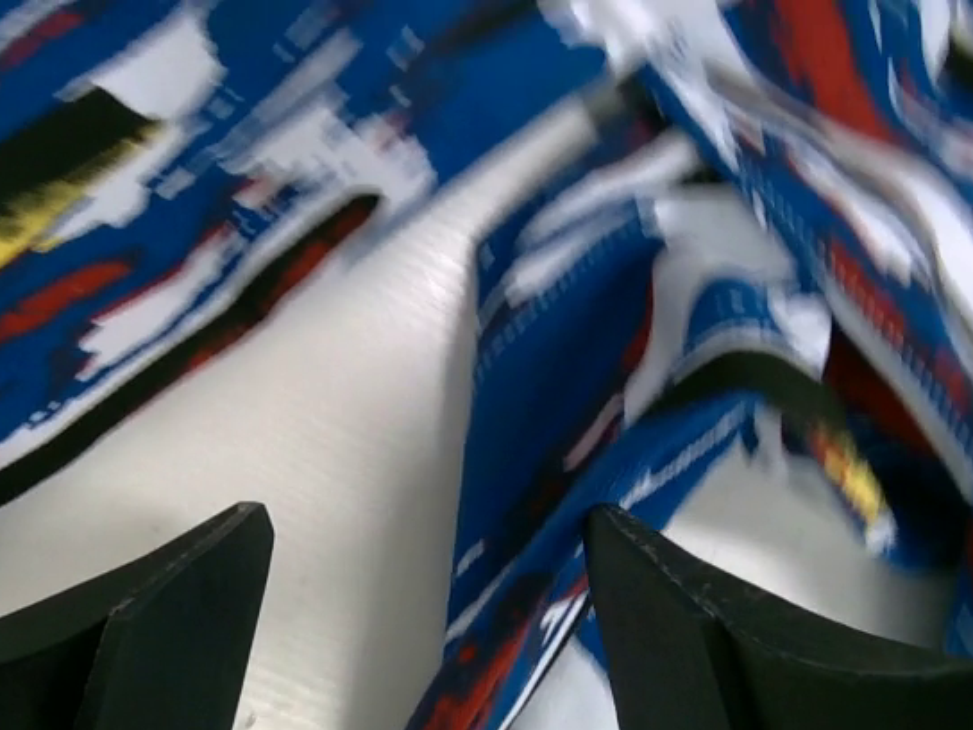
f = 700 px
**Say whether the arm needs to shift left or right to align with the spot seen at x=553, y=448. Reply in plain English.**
I'd say right.

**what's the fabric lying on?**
on a white surface

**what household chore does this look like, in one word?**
laundry

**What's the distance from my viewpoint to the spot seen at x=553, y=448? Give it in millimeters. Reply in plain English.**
Close to 196 millimeters.

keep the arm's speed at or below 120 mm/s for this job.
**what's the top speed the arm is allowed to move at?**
the arm can go up to 120 mm/s.

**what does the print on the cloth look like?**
it's mostly blue with jagged patches and streaks of white, red, black and a bit of yellow.

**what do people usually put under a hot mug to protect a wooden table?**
a coaster

